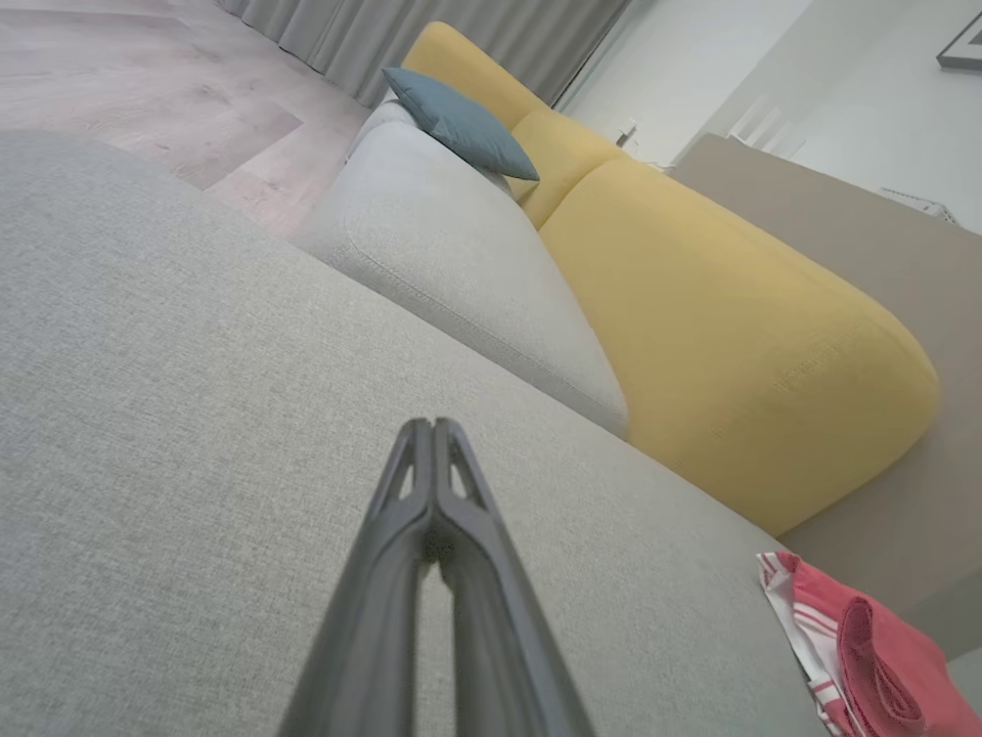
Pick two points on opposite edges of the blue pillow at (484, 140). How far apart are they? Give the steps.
Actual size ≈ 65.9 cm
Opposite edges: (384, 68), (539, 181)
Size in pixels = √((539 - 384)² + (181 - 68)²) = 192 px
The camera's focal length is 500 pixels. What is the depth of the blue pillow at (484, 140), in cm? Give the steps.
Distance = focal length · actual size / size in pixels = 500 · 65.9 / 192 = 171.6 cm
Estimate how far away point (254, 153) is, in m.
1.547
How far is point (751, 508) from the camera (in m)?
0.786
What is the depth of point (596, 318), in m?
1.092
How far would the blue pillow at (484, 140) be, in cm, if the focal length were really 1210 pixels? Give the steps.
Distance = focal length · actual size / size in pixels = 1210 · 65.9 / 192 = 415.3 cm
